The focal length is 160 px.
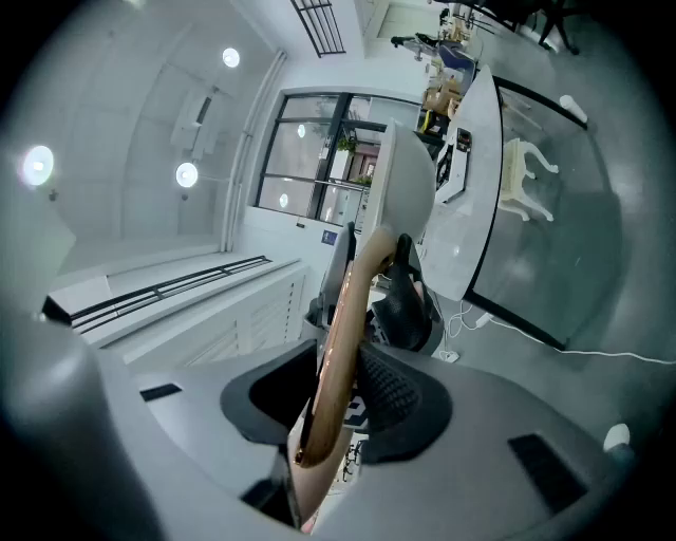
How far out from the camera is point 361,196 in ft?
8.948

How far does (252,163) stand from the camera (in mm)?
2925

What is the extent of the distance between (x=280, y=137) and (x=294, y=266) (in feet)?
10.161

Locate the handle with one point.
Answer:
(343, 328)

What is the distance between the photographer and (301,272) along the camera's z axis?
9.891 feet

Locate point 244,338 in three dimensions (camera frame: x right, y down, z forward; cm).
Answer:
(-130.7, 99.8, 191.4)

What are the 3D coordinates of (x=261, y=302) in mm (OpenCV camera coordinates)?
(-1016, 473, 1947)

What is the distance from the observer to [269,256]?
3.348 metres

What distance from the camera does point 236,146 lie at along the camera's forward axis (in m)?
2.754

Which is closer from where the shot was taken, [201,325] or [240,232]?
[201,325]

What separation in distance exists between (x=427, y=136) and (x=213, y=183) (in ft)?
14.256

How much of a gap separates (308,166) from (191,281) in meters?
3.044

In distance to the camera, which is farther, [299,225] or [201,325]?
[299,225]

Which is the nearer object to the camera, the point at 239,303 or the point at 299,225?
the point at 239,303

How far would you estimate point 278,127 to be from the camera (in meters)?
2.966

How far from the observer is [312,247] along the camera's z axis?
3104 mm

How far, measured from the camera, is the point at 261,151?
9.687 ft

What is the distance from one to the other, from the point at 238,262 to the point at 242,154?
2337 mm
